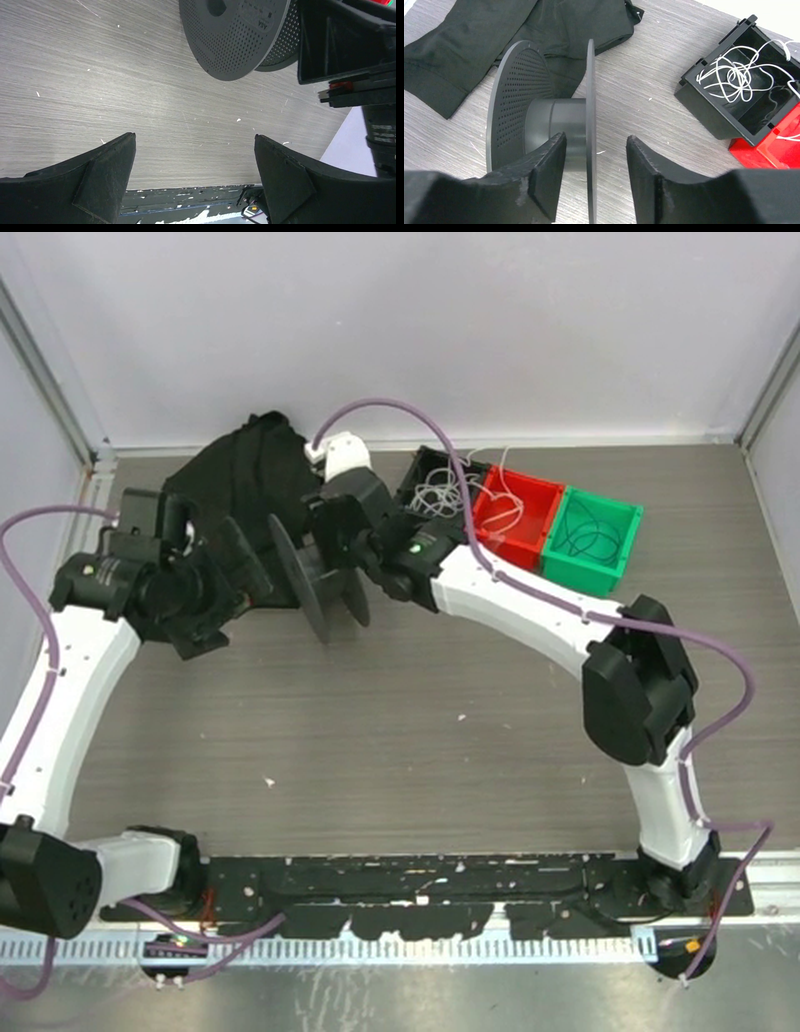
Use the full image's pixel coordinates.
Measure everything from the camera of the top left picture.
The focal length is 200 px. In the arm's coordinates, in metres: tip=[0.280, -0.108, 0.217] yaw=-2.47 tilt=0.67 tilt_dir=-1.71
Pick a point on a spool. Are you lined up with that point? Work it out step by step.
Spool: at (233, 37)
Spot straight below the gripper: (131, 76)
Error right in the picture ≈ 0.080 m
Error up in the picture ≈ 0.063 m
Picture right, in the arm's axes = (cos(yaw), sin(yaw)) = (cos(-2.47), sin(-2.47)) = (-0.783, -0.622)
Picture up, in the arm's axes = (-sin(yaw), cos(yaw)) = (0.622, -0.783)
Move = error right × picture right + error up × picture up = 0.080 × (-0.783, -0.622) + 0.063 × (0.622, -0.783) = (-0.023, -0.099) m
Target = tip + move = (0.280, -0.108) + (-0.023, -0.099) = (0.257, -0.207) m
Distance to move = √((-0.023)² + (-0.099)²) = 0.102 m
Lined up (within 0.02 m)? 0.102 ≥ 0.02, so no
